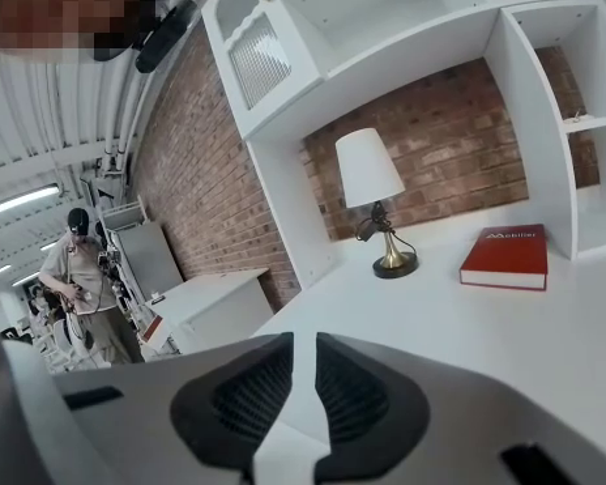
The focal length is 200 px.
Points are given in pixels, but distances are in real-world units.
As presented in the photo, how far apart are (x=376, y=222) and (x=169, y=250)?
2399mm

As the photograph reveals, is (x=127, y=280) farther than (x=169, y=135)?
Yes

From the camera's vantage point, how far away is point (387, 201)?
2.242ft

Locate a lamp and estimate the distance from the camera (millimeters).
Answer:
(375, 198), 427 millimeters

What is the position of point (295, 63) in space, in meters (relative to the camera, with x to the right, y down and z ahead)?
(-0.017, -0.417, 0.360)

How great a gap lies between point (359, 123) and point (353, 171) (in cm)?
32.5

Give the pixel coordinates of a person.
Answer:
(82, 289)

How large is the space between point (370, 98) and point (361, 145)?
24.6 centimetres

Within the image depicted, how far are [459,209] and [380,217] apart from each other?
0.317 m

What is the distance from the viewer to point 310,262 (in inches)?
26.68

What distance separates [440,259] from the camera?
0.477 m

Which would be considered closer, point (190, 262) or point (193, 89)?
point (193, 89)

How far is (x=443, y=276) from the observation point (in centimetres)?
40.8

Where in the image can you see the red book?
(506,255)

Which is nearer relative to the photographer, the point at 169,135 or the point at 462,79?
the point at 462,79

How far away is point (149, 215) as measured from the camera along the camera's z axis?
2.416 meters

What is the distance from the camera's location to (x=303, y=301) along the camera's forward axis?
57.5 cm

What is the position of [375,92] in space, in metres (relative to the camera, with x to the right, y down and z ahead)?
(0.216, -0.445, 0.476)

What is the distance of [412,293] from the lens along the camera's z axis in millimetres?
411

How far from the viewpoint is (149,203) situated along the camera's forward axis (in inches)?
89.30
